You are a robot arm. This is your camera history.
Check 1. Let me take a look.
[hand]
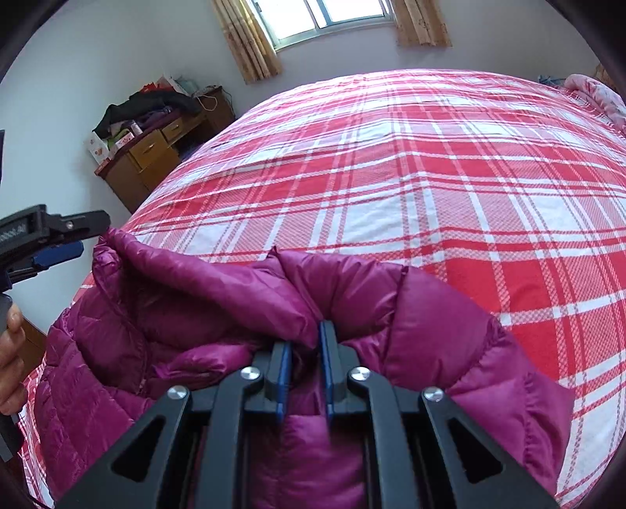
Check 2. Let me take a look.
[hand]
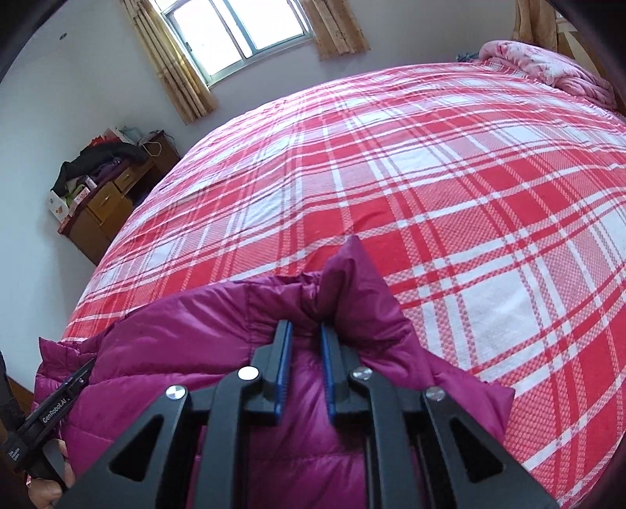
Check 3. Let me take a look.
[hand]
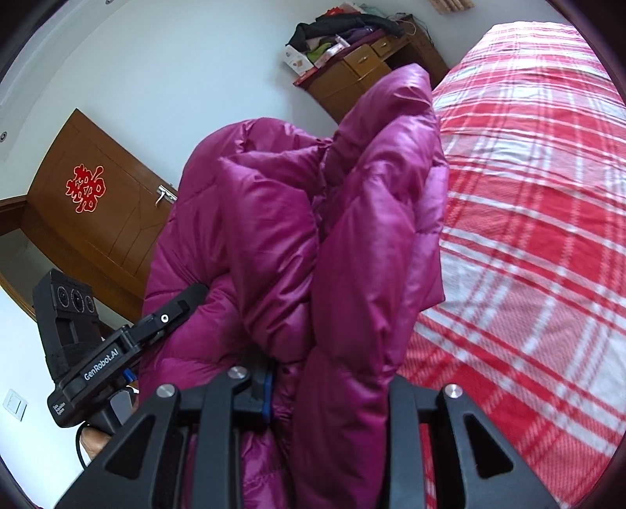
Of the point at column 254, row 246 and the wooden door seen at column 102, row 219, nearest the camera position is the point at column 254, row 246.
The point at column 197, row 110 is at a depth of 1.219 m.
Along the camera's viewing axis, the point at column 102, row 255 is 1.229 m out.
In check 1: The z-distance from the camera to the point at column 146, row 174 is 1.152 m.
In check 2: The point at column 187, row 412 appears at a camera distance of 0.061 m.
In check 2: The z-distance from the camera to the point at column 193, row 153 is 0.735 m.
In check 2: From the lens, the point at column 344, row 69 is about 1.288 m away.
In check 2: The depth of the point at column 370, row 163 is 0.227 m.
